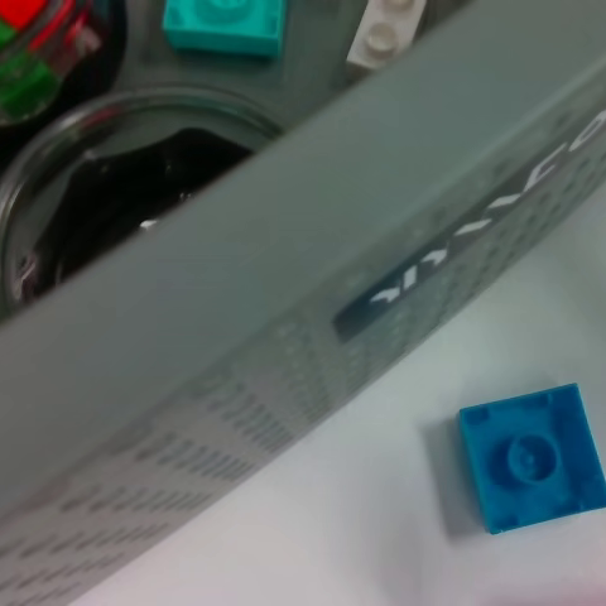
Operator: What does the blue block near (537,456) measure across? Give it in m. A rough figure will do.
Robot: 0.03
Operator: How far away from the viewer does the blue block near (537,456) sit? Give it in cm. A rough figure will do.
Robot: 19
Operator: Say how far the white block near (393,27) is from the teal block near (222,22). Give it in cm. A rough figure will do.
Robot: 5
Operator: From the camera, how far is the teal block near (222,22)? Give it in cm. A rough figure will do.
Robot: 21
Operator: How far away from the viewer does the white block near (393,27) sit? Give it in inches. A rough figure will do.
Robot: 8
